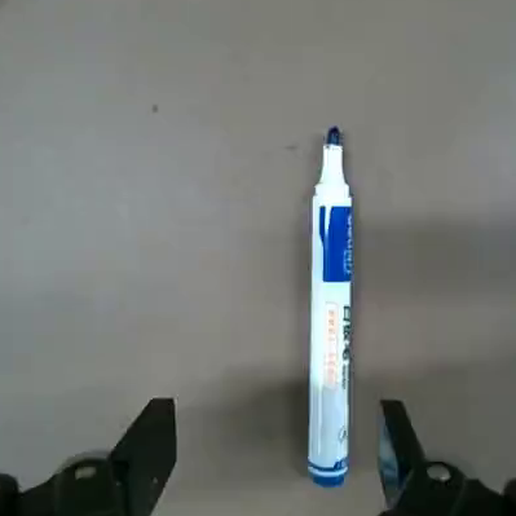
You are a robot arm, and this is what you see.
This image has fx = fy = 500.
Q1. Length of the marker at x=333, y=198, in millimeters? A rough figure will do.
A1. The span of the marker at x=333, y=198 along its longest direction is 136 millimeters.

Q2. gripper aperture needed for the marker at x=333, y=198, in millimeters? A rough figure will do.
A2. To grasp the marker at x=333, y=198, the gripper must open about 14 millimeters.

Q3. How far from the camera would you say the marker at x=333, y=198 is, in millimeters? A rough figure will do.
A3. From the lens, the marker at x=333, y=198 is about 185 millimeters away.

